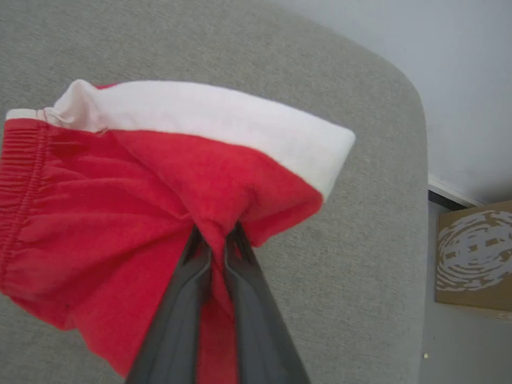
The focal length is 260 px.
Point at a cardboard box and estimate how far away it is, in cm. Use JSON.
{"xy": [490, 255], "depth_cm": 54.6}
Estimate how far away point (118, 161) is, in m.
0.14
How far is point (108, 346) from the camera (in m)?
0.12
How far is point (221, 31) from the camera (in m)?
0.25
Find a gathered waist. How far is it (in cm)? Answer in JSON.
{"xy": [22, 181], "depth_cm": 14.1}
